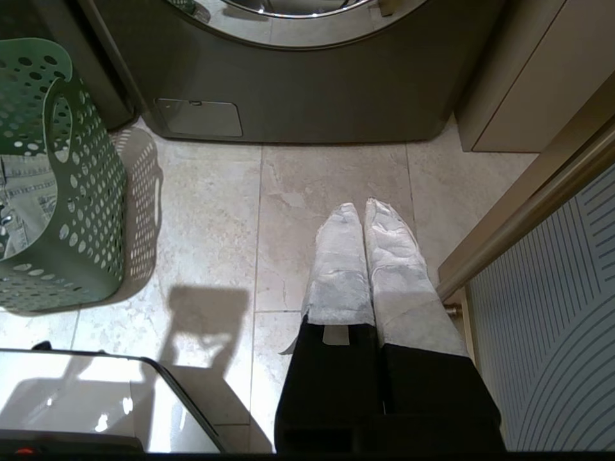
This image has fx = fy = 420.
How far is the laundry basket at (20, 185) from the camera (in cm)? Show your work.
Real size: about 44.4 cm
Opposite edges: (20, 39), (20, 310)
Apparent size = 310 - 39 = 271 px
Depth = focal length * real size / apparent size = 420 * 44.4 / 271 = 68.8 cm
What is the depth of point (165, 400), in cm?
50.0
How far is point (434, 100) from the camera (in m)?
0.82
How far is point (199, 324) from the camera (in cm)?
78.3
